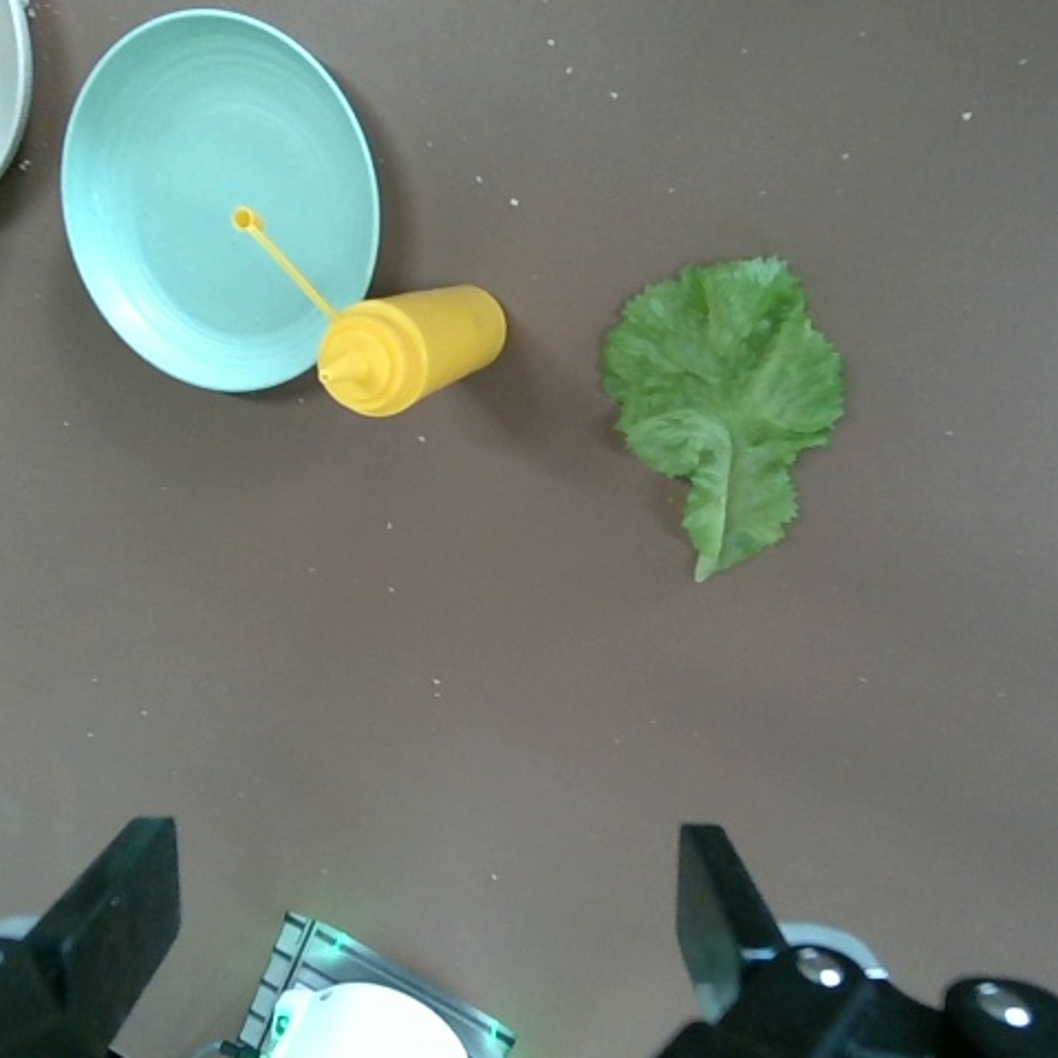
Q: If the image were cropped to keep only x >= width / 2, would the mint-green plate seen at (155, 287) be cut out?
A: yes
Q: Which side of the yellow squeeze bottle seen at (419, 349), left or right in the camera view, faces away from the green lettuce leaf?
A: left
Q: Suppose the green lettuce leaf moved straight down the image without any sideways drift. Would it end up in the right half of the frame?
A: yes
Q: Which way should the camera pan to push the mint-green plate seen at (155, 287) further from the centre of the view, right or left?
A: right
